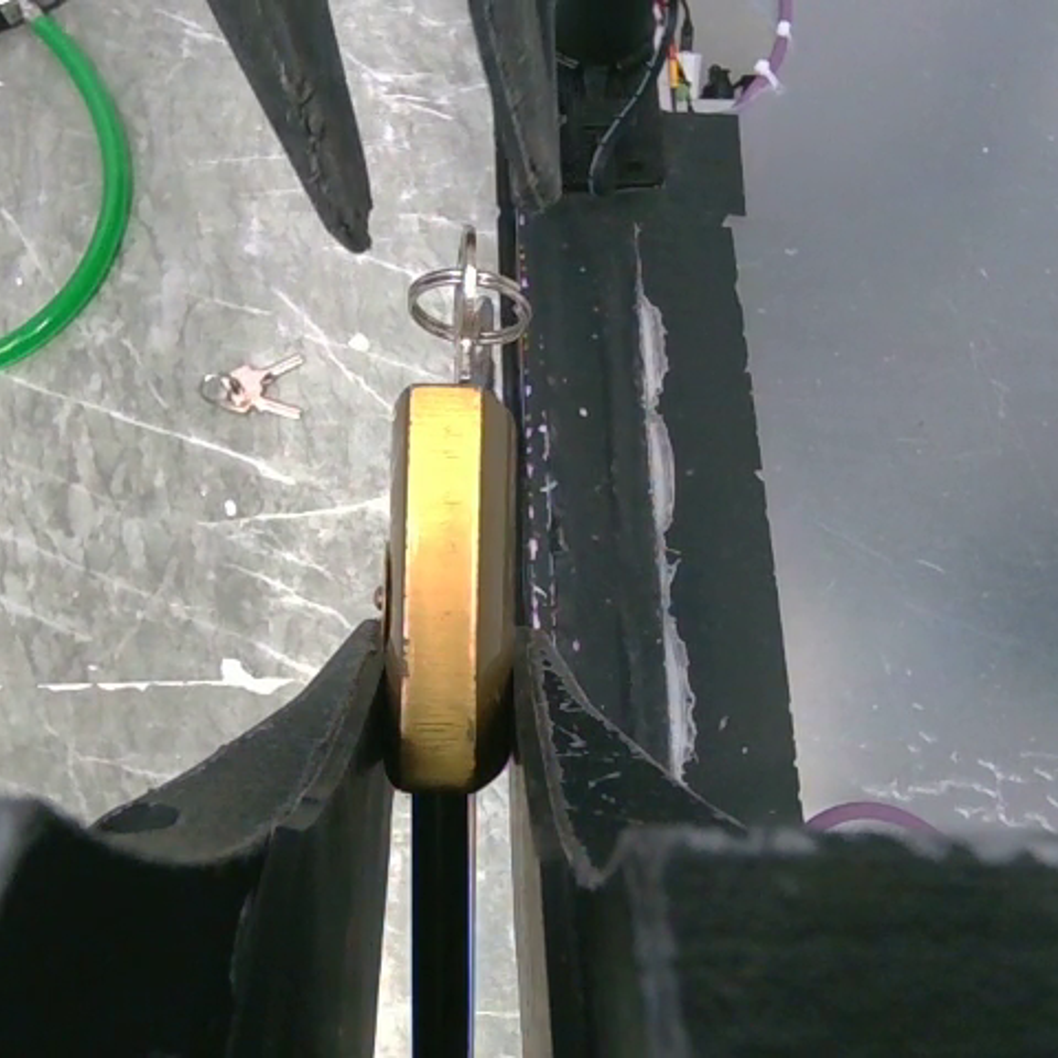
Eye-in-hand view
**For a two-finger grasp, how wide is the brass padlock at pixel [450, 552]? Roughly is fine. Write numbers in words.**
fourteen millimetres

**The brass padlock at pixel [450, 552] is how far from the camera? Roughly is fine. Write numbers in words.**
one hundred four millimetres

**Can u tell how long the brass padlock at pixel [450, 552] is
Roughly is fine. Write numbers in words.**
forty-four millimetres

